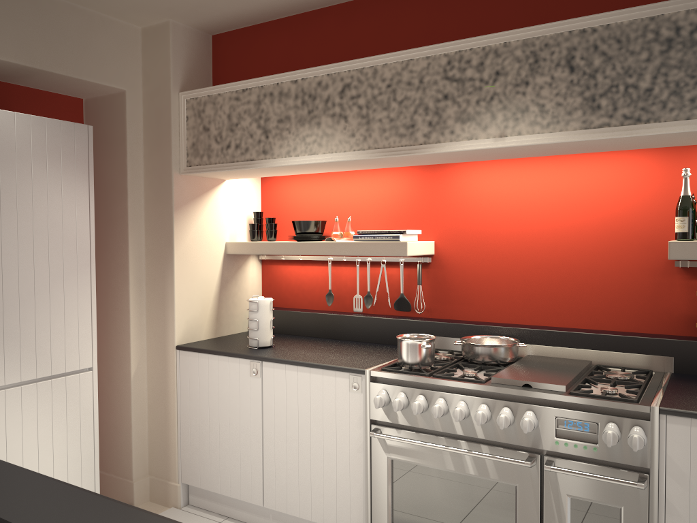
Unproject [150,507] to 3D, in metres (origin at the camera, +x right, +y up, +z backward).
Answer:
(-1.25, -1.57, -3.80)

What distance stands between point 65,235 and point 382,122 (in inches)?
67.0

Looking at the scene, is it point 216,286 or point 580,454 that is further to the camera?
point 216,286

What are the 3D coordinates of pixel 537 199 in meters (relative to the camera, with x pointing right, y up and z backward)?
(1.05, 0.32, -3.36)

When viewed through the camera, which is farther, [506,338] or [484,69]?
[506,338]

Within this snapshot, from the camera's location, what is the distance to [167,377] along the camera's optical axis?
3.78 metres

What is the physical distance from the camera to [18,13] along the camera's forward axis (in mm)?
3150

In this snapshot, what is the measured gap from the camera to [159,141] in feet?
12.3

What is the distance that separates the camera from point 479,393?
273 cm

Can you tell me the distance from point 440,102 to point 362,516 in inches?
82.1

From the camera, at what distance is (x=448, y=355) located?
336cm

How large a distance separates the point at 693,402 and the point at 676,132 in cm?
106

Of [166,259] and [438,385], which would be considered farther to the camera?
[166,259]

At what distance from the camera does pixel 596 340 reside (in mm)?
3084

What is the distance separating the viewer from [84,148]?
3.15 metres

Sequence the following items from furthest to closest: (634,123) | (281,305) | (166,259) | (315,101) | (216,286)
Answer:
1. (281,305)
2. (216,286)
3. (166,259)
4. (315,101)
5. (634,123)

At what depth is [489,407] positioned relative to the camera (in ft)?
8.78

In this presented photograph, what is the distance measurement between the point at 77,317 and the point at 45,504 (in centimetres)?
183

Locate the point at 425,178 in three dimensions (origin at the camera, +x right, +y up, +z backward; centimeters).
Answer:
(47, 49, -371)

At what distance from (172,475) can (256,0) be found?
2.89 metres

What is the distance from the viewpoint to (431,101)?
2.86 meters

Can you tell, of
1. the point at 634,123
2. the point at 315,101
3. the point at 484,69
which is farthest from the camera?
the point at 315,101

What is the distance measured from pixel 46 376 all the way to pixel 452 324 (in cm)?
217
